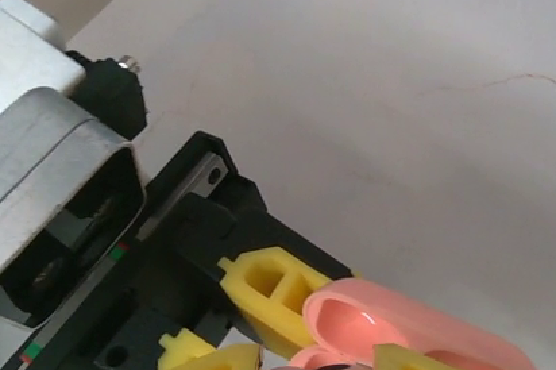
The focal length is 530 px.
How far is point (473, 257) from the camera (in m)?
0.276
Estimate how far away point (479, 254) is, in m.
0.275
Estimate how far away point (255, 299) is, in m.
0.152
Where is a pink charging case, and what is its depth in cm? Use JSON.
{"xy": [354, 316], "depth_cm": 13.5}
